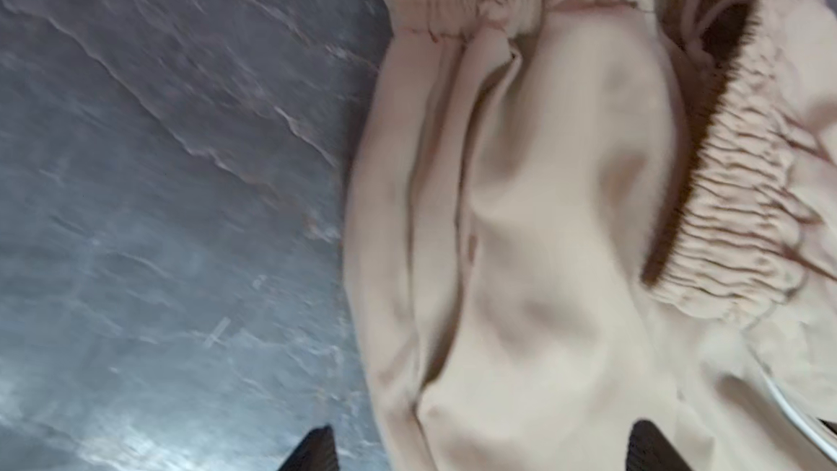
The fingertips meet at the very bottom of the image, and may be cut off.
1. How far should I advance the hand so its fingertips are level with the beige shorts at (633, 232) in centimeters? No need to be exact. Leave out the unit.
8
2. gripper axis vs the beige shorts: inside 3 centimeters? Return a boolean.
false
